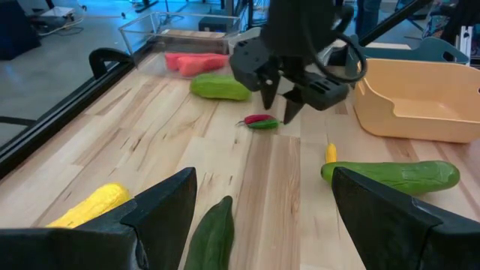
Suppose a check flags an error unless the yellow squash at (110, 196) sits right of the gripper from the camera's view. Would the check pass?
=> No.
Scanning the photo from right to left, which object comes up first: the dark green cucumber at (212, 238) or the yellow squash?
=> The dark green cucumber.
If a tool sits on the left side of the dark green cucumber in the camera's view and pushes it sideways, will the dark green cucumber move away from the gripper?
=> No.
